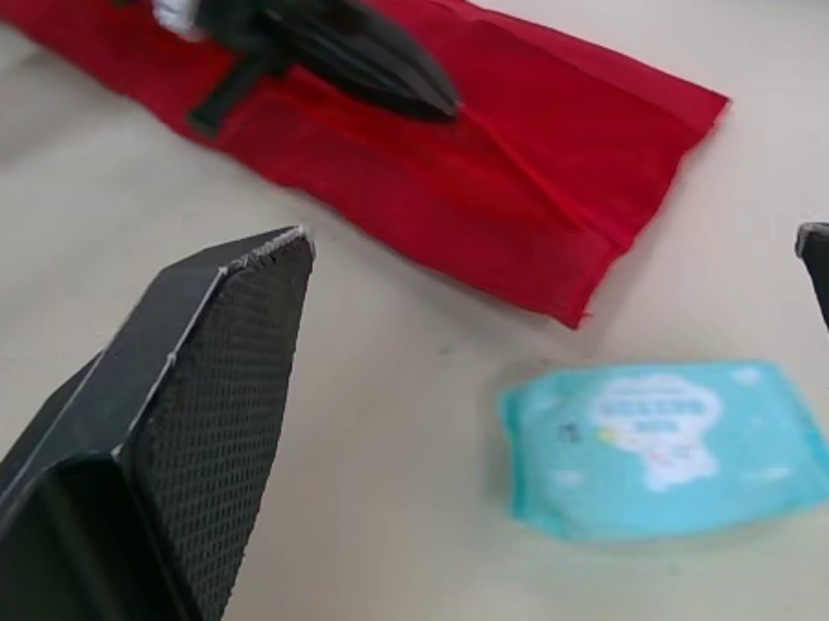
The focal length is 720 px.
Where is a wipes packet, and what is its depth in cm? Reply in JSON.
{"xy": [671, 441], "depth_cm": 20.8}
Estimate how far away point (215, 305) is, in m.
0.070
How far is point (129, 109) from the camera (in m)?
0.315
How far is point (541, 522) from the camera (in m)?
0.203
